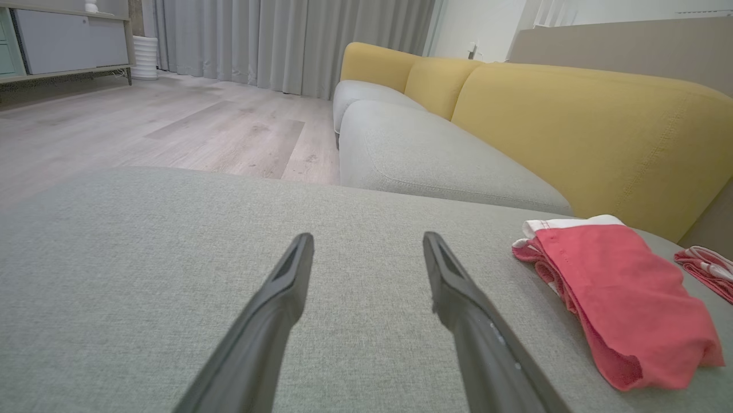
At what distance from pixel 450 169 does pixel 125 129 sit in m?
1.664

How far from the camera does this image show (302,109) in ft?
8.889

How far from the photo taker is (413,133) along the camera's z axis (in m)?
0.904

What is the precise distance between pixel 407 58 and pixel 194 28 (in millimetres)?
2383

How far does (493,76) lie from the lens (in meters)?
1.277

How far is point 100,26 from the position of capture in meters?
1.815

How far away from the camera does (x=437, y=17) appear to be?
297.7cm

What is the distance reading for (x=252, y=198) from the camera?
33.7 cm

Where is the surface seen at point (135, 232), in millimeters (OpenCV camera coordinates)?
(-206, 12, 244)

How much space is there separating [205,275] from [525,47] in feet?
6.406

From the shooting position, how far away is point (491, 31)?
1.897 metres

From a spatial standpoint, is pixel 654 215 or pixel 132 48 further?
pixel 132 48

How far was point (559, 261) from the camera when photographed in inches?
9.43

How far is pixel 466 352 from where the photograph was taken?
0.075 m

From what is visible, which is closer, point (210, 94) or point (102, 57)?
point (102, 57)

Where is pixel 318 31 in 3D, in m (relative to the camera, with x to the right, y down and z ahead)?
(-0.540, -2.131, 3.139)

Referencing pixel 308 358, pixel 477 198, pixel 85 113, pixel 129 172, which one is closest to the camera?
pixel 308 358

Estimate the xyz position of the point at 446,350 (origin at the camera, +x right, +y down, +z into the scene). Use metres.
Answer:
(0.057, 0.093, 0.197)

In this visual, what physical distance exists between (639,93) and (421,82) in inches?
68.91

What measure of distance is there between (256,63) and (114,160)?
2640 mm

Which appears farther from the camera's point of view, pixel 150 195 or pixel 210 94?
pixel 210 94

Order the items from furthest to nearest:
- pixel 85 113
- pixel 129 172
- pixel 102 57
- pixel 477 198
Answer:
pixel 102 57
pixel 85 113
pixel 477 198
pixel 129 172

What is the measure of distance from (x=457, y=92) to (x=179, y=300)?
5.789 feet
